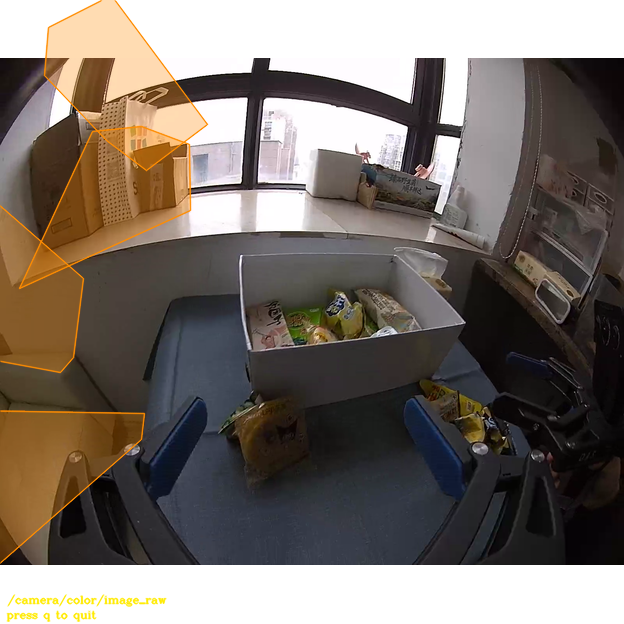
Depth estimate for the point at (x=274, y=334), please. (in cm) around 35.1 cm
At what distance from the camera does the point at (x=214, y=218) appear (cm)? around 47.6 cm
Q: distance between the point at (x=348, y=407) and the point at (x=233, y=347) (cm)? around 20.0 cm
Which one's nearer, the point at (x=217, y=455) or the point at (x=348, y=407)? the point at (x=217, y=455)
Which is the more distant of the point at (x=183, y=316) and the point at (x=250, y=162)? the point at (x=250, y=162)
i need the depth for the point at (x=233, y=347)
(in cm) around 37.1 cm
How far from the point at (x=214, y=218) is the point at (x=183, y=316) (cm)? around 23.7 cm
